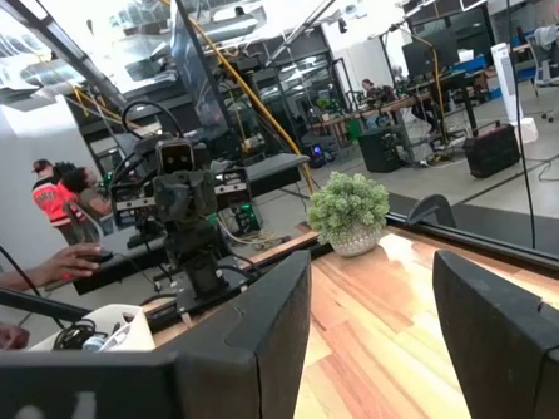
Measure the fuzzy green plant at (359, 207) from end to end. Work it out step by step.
True span: about 13.3 cm
Edge pixels: (311, 207), (387, 207)
Span in the image = 387 - 311 = 76 px
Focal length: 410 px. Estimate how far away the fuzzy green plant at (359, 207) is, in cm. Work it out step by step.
Distance = focal length * true span / span in the image = 410 * 13.3 / 76 = 71.8 cm
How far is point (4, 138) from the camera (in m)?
4.40
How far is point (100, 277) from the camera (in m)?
1.07
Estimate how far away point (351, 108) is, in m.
5.30
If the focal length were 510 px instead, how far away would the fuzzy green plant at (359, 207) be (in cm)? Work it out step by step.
Distance = focal length * true span / span in the image = 510 * 13.3 / 76 = 89.2 cm
